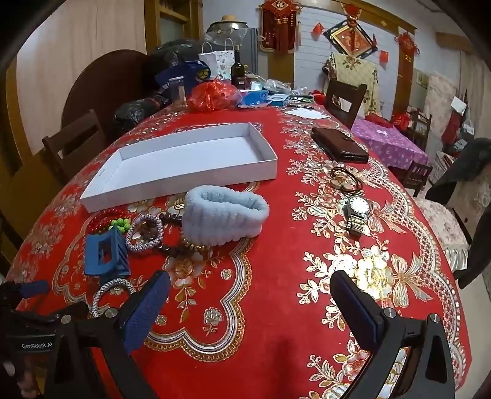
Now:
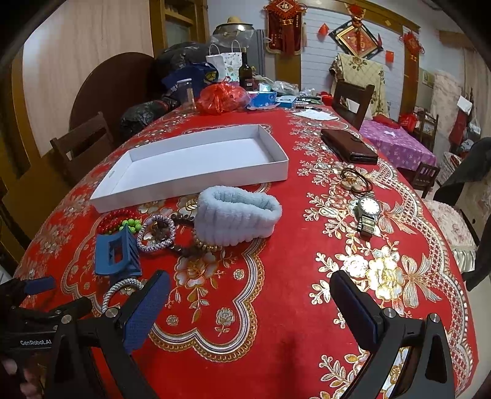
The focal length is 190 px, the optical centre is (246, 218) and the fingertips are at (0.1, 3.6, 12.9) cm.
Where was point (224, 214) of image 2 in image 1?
[210, 214]
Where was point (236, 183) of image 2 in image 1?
[226, 181]
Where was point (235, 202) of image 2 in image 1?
[222, 202]
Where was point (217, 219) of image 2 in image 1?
[204, 219]
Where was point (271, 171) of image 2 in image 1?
[261, 170]
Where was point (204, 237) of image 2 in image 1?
[191, 237]
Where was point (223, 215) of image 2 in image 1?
[209, 215]
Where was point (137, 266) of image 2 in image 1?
[126, 266]
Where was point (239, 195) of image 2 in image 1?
[226, 194]
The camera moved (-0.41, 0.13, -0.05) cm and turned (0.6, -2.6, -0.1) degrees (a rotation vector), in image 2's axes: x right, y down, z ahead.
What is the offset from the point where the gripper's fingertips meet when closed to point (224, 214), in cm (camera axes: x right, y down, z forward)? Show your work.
Same point in image 1: (210, 214)
Lens distortion: small
With the camera's turn undone = (210, 214) rotated by (-0.6, 2.6, 0.1) degrees = (219, 216)
Parallax in x = 219 − 224 = -5 px, too small to triangulate
Estimated depth ≈ 16.2 cm
Right of the camera = (x − centre x) × depth / focal length = (224 − 246) × 16.2 / 190 = -1.9 cm
Down from the camera = (y − centre y) × depth / focal length = (214 − 218) × 16.2 / 190 = -0.3 cm
From the fingertips = (right, down, depth) − fingertips = (-1.9, -0.3, 16.2) − (0.1, 3.6, 12.9) = (-2.0, -3.9, 3.3) cm
Between the fingers? no
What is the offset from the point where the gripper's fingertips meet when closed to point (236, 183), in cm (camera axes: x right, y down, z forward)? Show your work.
Same point in image 1: (226, 181)
Lens distortion: small
With the camera's turn undone = (226, 181) rotated by (-0.6, 2.6, 0.1) degrees = (235, 183)
Parallax in x = 235 − 236 = -1 px, too small to triangulate
Estimated depth ≈ 26.9 cm
Right of the camera = (x − centre x) × depth / focal length = (236 − 246) × 26.9 / 190 = -1.4 cm
Down from the camera = (y − centre y) × depth / focal length = (183 − 218) × 26.9 / 190 = -5.0 cm
From the fingertips = (right, down, depth) − fingertips = (-1.4, -5.0, 26.9) − (0.1, 3.6, 12.9) = (-1.5, -8.6, 14.0) cm
Between the fingers? no
